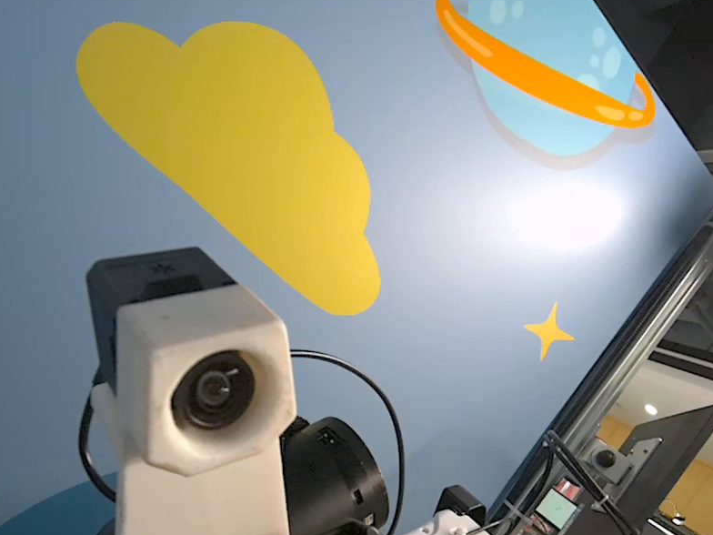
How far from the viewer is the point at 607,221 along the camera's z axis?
2.491 feet

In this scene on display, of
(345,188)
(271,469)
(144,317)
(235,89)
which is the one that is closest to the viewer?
(144,317)

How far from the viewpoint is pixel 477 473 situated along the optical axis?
75.0 cm

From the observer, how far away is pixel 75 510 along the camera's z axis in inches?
23.93

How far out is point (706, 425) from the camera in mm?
645

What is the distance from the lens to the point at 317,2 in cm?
63.4

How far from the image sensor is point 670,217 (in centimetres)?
78.4

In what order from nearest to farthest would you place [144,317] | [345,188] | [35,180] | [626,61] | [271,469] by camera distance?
1. [144,317]
2. [271,469]
3. [35,180]
4. [345,188]
5. [626,61]

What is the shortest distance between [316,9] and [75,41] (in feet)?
0.709

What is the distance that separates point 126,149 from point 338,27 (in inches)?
8.96

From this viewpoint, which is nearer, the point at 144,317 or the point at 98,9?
the point at 144,317

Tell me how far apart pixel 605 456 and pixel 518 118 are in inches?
15.55

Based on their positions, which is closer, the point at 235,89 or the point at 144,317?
the point at 144,317

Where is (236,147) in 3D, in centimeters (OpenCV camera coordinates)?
(-11.6, -9.9, 62.5)

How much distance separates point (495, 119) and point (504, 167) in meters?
0.048

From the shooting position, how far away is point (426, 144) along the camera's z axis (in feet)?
2.237

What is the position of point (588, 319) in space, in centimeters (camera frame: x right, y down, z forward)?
(29.1, 6.7, 77.1)

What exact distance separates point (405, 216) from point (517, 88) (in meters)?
0.172

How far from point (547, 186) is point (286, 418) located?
2.114ft

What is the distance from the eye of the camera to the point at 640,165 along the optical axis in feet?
2.499

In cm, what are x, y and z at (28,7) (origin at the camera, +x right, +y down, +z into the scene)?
(-27.3, -19.3, 56.4)

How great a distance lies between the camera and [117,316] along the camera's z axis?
0.448ft

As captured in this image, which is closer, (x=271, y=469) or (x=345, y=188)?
(x=271, y=469)
